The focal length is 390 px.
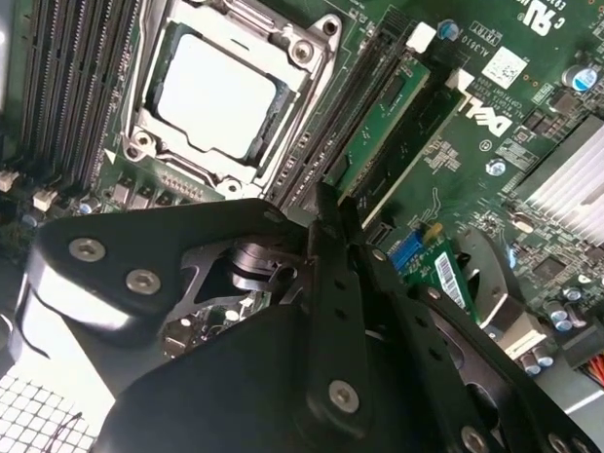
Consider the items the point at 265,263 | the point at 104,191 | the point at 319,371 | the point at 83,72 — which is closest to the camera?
the point at 319,371

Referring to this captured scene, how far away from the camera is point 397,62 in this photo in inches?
5.98

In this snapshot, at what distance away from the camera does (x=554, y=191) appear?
0.16 m

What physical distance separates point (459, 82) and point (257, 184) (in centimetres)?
9.7

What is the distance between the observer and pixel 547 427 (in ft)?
0.28

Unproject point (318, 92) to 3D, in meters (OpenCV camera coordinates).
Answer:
(0.007, -0.056, 0.161)

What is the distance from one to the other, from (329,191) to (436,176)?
2.11 inches

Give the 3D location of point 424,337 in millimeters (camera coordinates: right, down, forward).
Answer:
(28, 26, 89)

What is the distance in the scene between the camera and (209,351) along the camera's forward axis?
7.0cm

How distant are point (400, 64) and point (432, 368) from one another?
11.8cm

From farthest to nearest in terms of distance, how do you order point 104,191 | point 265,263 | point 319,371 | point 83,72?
point 104,191
point 83,72
point 265,263
point 319,371

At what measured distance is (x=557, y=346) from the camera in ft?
0.69

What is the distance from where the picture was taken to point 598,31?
14.0 cm

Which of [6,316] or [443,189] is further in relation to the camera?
[6,316]

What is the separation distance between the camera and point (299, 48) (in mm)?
150

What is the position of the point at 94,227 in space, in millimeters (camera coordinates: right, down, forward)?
(-43, 0, 80)

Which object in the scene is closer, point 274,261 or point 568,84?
point 274,261

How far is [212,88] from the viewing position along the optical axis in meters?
0.16

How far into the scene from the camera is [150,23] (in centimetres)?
15.3

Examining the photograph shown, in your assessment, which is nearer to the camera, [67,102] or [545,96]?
[545,96]

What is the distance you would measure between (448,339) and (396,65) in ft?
0.34

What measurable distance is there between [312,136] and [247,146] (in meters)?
0.03
